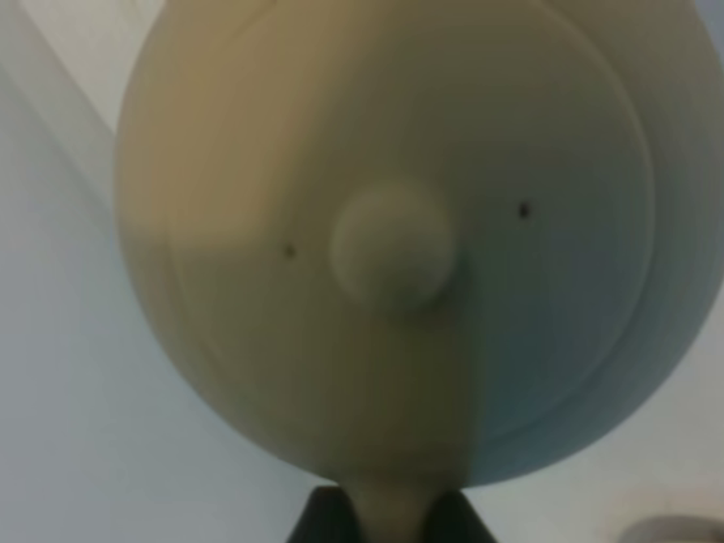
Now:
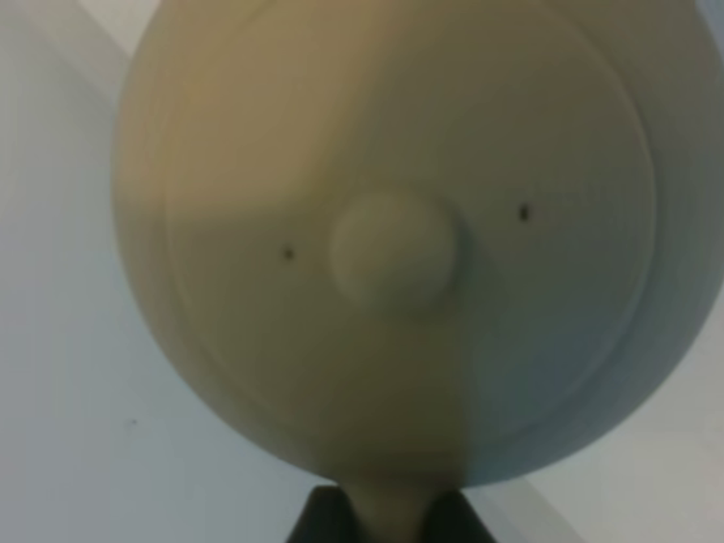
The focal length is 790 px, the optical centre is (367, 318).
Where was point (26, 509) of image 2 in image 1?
out of view
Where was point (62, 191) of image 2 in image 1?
out of view
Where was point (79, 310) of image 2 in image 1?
out of view
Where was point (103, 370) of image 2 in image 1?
out of view
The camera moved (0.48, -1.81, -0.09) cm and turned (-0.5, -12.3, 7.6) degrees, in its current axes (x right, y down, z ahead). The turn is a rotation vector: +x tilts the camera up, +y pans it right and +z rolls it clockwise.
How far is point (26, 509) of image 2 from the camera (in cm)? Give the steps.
In image 1: out of view, so can't triangulate
Depth by eye ≈ 36.0 cm
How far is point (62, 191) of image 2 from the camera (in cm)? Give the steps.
In image 1: out of view, so can't triangulate
Depth by eye ≈ 35.4 cm
